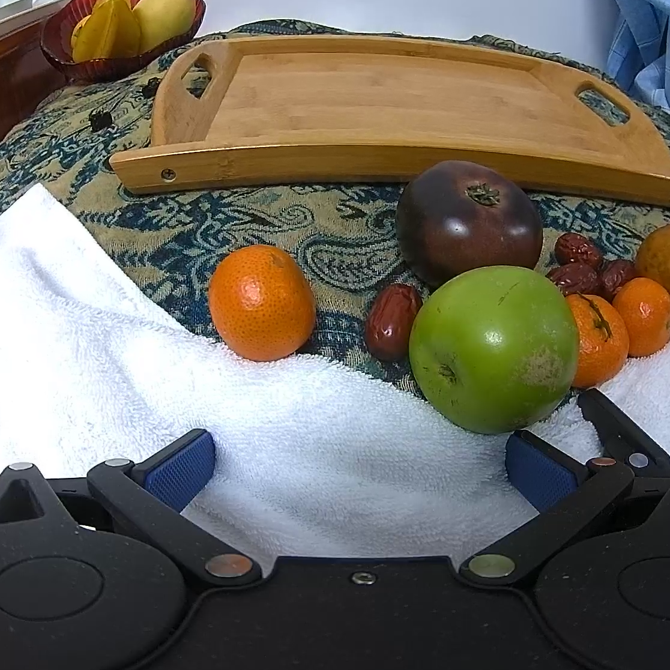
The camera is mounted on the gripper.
Looking at the round green apple, how wide is it? In centimetres, please.
5.8 cm
Please identify which of the flat bamboo tray and the white terry towel is nearest the camera.
the white terry towel
